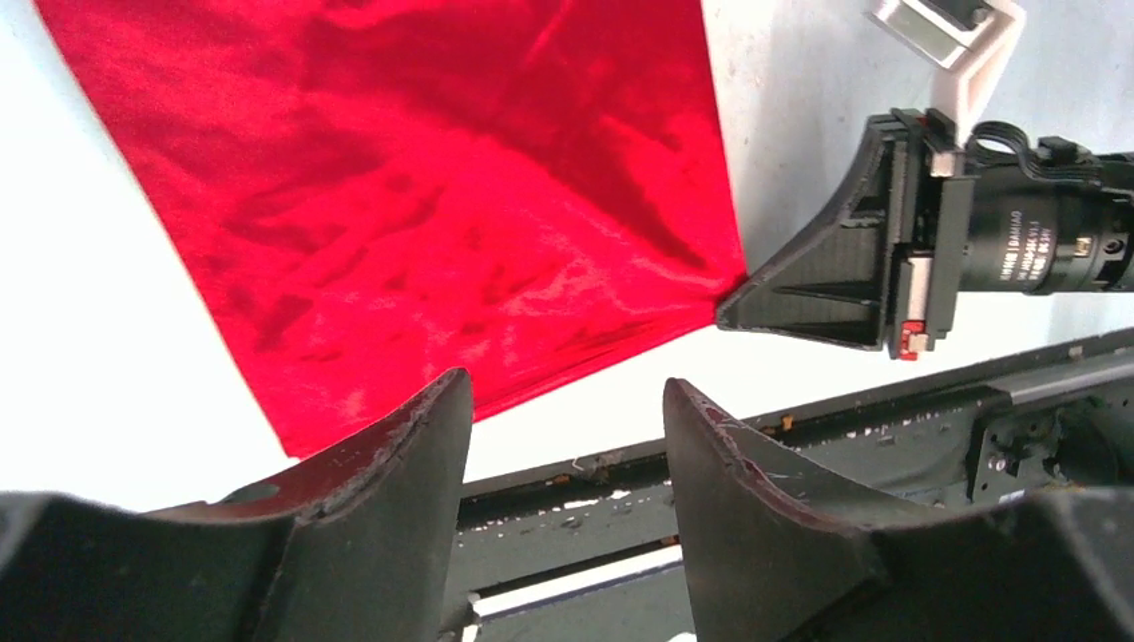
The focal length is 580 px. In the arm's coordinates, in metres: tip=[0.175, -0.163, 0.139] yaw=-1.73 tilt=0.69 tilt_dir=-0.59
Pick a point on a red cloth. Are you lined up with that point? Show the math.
Red cloth: at (427, 166)
Going straight down, the gripper lands at: (474, 293)
Error right in the image ~ -0.018 m
Error up in the image ~ 0.058 m
Image right, in the arm's axes = (cos(yaw), sin(yaw)) = (cos(-1.73), sin(-1.73)) = (-0.159, -0.987)
Image up, in the arm's axes = (-sin(yaw), cos(yaw)) = (0.987, -0.159)
Move = error right * image right + error up * image up = -0.018 * (-0.159, -0.987) + 0.058 * (0.987, -0.159) = (0.060, 0.009) m
Goal = tip + move = (0.175, -0.163) + (0.060, 0.009) = (0.235, -0.154) m
Length of the move = sqrt(0.060**2 + 0.009**2) = 0.061 m
Lined up (within 0.02 m)? 0.061 >= 0.02, so no
